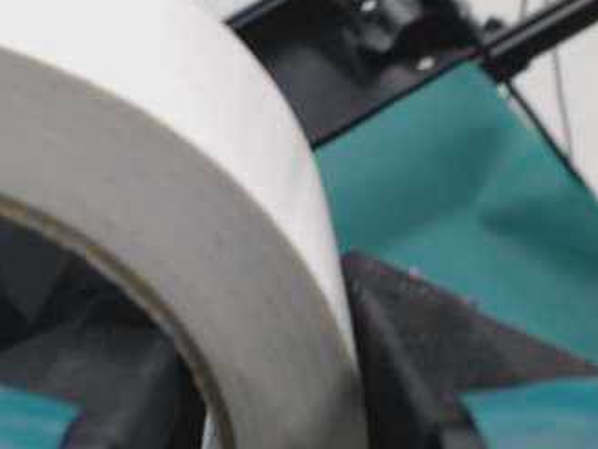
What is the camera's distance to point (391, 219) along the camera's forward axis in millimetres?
679

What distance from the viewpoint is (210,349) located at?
4.50 inches

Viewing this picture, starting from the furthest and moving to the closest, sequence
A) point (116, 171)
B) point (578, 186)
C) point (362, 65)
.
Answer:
point (362, 65)
point (578, 186)
point (116, 171)

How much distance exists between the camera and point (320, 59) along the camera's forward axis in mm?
835

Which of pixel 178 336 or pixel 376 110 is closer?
pixel 178 336

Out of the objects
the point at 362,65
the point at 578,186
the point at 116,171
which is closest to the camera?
the point at 116,171

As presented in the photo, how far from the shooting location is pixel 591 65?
197.7 cm

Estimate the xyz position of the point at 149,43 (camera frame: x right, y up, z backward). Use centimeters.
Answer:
(-1.5, 1.8, -11.6)

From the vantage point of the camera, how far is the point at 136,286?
0.110 m

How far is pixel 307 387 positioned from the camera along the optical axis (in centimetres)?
12.0

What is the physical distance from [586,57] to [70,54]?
6.484 ft

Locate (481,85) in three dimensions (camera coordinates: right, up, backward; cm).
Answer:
(10.8, 8.3, -70.0)

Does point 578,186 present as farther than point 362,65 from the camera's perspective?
No

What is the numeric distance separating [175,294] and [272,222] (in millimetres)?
11

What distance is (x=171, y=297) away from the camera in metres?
0.111

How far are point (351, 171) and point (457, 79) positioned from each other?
0.085m

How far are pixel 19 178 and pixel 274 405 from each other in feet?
0.118

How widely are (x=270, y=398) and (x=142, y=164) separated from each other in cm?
3.0

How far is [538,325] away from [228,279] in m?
0.506

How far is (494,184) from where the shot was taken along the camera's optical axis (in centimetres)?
66.6

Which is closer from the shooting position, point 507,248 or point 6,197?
point 6,197

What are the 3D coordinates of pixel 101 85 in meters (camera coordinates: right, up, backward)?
(-0.017, 0.012, -0.101)

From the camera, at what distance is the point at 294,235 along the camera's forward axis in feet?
0.372
